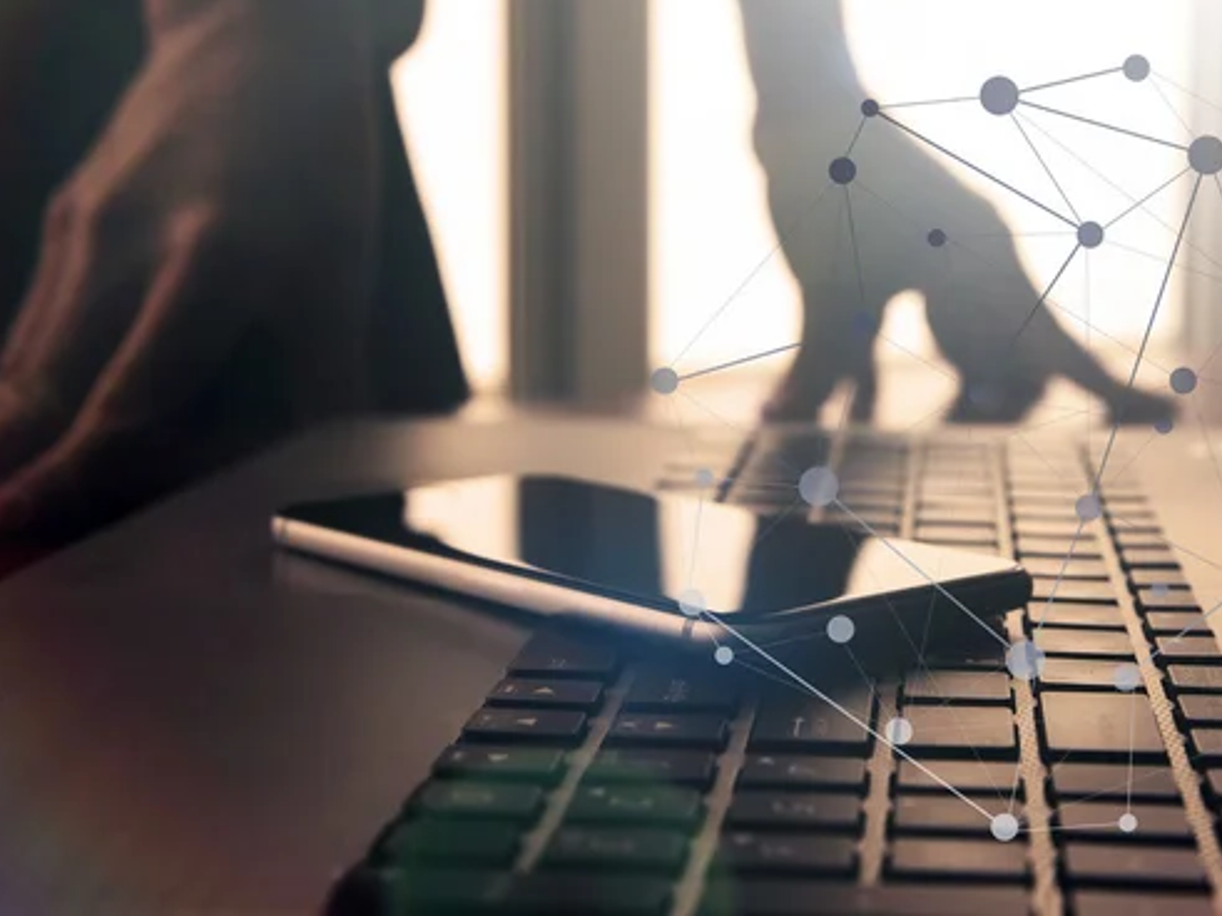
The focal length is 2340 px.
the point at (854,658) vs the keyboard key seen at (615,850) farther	The point at (854,658)
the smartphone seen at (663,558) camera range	35.5 centimeters
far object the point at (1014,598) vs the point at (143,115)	The point at (143,115)
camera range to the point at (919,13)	47.9 centimeters
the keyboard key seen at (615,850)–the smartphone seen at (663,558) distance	10.2 centimeters
